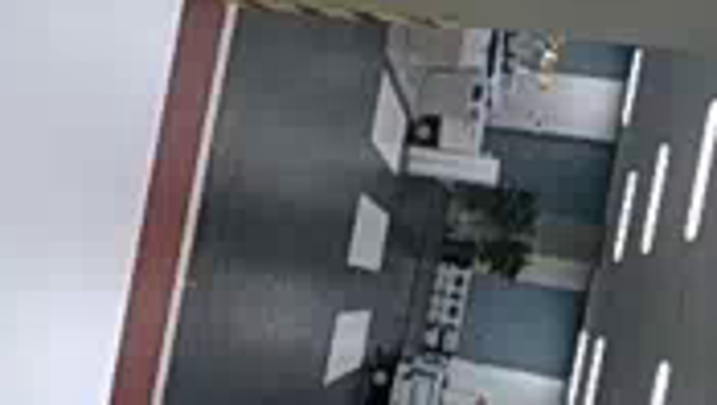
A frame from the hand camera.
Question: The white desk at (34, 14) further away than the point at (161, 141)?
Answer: Nope.

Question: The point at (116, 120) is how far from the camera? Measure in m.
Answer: 0.541 m.

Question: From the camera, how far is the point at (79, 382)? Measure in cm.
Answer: 54.6 cm.

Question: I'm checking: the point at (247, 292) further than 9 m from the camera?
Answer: Nope.

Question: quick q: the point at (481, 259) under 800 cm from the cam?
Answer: Nope.

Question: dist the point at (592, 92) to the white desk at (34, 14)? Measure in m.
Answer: 13.376 m.

